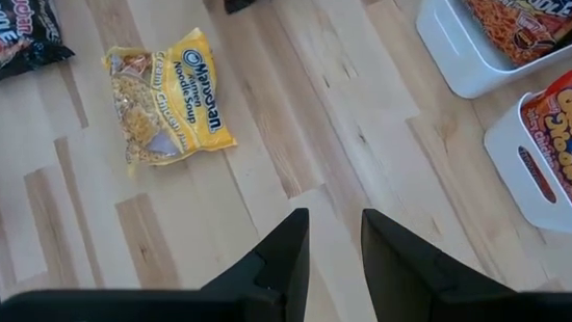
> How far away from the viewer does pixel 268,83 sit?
15.5 in
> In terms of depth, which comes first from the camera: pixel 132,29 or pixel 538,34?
pixel 538,34
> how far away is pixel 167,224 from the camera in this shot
14.6 in
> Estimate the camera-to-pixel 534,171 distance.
11.3 in
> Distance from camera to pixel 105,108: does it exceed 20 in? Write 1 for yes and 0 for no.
0
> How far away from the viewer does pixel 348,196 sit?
14.0 in
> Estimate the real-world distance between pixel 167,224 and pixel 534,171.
14.3 in
